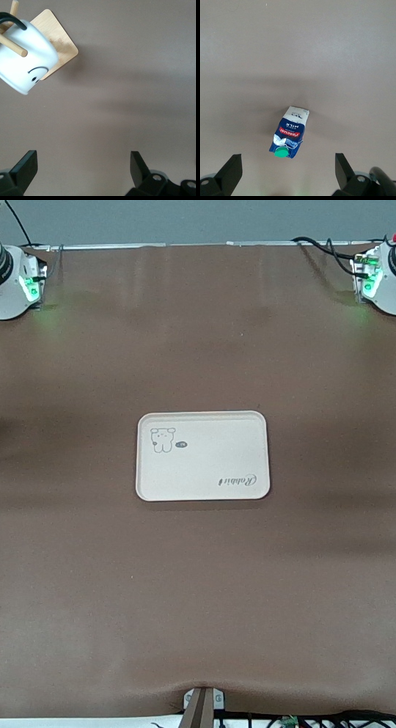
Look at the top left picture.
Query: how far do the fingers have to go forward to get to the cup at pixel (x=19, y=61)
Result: about 69 millimetres
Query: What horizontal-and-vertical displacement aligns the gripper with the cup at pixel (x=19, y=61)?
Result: left by 95 millimetres / up by 111 millimetres
